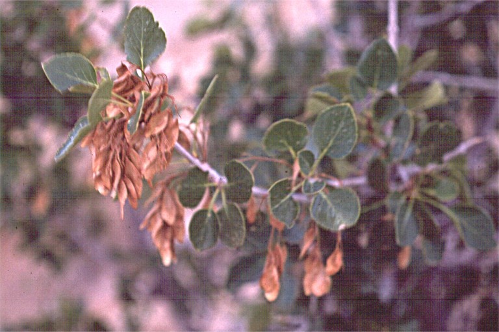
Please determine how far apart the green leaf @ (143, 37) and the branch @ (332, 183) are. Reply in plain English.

Around 0.142 meters.

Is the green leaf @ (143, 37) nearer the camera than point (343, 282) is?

Yep.

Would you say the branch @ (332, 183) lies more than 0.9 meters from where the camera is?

Nope.

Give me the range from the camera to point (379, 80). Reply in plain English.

Roughly 0.477 meters from the viewpoint.

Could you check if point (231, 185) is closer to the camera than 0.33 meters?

Nope.

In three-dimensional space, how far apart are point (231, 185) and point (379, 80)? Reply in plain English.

My estimate is 0.131 meters.

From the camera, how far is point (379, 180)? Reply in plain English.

About 0.479 meters.

